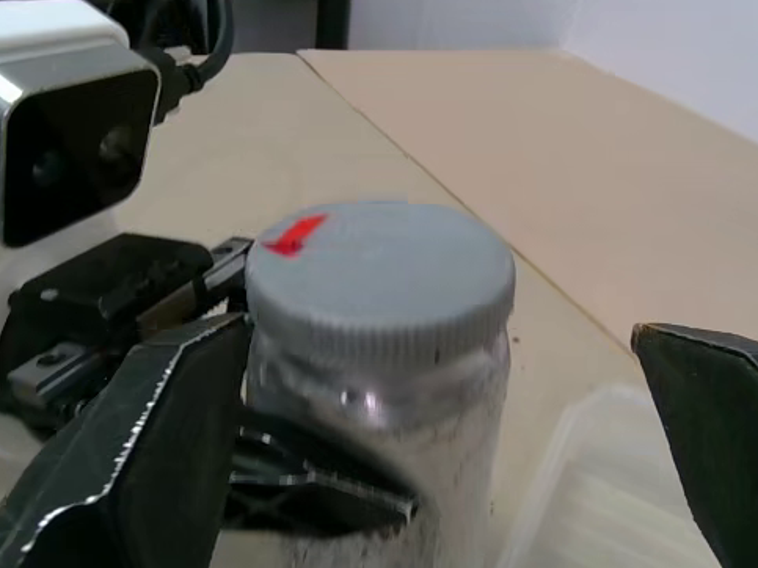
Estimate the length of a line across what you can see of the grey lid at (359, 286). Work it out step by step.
Physical size ≈ 4.6 cm
Opposite edges: (248, 286), (513, 286)
Size in pixels = 513 - 248 = 265 px
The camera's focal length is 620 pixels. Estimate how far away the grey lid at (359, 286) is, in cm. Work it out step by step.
Depth = focal length * physical size / size in pixels = 620 * 4.6 / 265 = 10.8 cm
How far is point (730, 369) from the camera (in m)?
0.076
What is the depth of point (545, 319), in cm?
34.6
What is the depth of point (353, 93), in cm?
60.2
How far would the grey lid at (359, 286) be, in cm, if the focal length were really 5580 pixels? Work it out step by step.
Depth = focal length * physical size / size in pixels = 5580 * 4.6 / 265 = 96.9 cm
